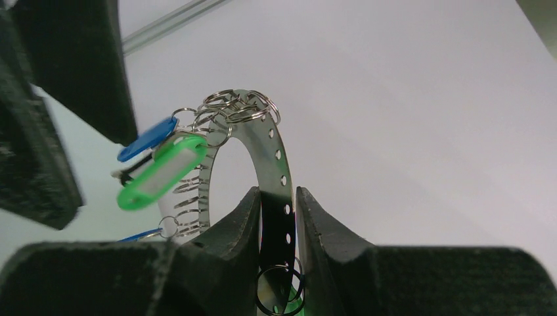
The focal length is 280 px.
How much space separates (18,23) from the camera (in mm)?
128

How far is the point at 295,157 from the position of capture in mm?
649

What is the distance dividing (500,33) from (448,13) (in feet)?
0.369

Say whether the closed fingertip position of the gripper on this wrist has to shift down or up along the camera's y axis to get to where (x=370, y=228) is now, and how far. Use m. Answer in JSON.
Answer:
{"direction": "down", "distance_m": 0.128}

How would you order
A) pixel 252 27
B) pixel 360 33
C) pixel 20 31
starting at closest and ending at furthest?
pixel 20 31, pixel 360 33, pixel 252 27

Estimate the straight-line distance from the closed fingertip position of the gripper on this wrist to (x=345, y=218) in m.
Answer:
0.487

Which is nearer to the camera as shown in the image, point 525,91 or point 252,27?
point 525,91

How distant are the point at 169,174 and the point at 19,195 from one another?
5.7cm

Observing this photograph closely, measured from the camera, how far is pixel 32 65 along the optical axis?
0.136 metres

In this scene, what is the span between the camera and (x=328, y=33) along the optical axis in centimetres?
67.1

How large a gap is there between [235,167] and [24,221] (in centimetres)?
38.8

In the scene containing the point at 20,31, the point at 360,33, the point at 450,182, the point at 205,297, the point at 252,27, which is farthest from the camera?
the point at 252,27

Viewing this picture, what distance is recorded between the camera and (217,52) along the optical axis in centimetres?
73.0

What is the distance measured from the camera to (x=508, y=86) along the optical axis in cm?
57.0

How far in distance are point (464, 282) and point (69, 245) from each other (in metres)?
0.048

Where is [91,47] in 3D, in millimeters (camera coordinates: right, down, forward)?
(-93, -55, 137)

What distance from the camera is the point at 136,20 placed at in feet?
2.401

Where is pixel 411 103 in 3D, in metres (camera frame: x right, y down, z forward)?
(0.280, -0.119, 0.603)

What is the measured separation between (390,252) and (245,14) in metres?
0.800

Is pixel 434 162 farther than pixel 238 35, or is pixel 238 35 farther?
pixel 238 35

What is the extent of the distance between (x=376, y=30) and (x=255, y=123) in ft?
2.065

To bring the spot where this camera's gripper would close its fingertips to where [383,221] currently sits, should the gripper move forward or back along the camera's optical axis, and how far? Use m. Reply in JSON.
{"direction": "forward", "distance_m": 0.431}

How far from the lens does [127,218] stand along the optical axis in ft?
1.924

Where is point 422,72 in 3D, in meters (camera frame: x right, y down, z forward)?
(0.308, -0.187, 0.609)

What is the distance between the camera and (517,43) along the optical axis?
0.582 metres

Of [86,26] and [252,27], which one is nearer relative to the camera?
[86,26]

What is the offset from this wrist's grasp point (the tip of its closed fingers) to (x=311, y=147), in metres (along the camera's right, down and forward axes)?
(0.070, -0.044, 0.491)
